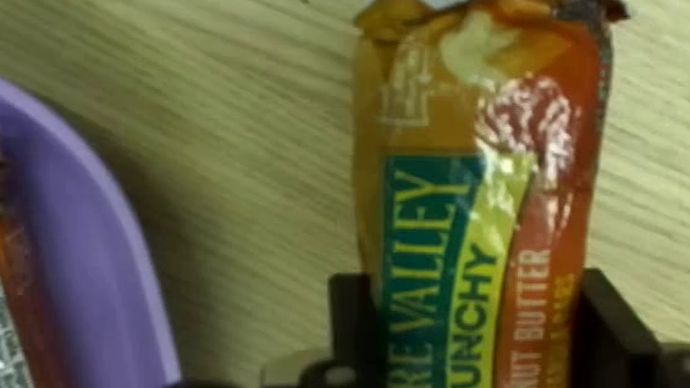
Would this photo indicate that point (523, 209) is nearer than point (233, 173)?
Yes

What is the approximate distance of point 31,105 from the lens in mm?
178

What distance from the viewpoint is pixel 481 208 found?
0.472ft

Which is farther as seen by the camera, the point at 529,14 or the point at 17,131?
the point at 17,131

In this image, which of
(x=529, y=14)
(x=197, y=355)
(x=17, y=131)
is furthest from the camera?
(x=197, y=355)

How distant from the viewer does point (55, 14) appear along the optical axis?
0.670 ft

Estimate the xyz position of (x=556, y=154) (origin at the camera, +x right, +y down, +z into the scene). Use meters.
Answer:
(0.033, -0.006, 0.142)

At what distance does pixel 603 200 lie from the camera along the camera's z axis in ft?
0.75

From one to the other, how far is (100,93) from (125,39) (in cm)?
1.4

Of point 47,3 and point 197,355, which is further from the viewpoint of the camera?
point 197,355

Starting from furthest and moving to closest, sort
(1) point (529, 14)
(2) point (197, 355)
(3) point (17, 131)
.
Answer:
(2) point (197, 355) → (3) point (17, 131) → (1) point (529, 14)

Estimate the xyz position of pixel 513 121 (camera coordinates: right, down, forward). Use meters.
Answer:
(0.026, -0.011, 0.140)

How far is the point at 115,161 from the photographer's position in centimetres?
21.3

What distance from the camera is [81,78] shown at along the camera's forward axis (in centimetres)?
20.8

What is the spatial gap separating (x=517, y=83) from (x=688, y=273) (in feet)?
0.40

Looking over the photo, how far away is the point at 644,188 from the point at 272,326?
0.329 ft

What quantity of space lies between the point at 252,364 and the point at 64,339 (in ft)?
0.16

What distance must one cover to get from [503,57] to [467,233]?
0.093 feet

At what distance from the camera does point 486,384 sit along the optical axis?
0.501 feet

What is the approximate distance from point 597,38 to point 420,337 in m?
0.06

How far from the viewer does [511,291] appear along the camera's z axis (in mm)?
148

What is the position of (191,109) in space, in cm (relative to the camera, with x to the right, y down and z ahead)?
(-3.7, -2.0, 21.2)

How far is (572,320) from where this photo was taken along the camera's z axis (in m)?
0.15
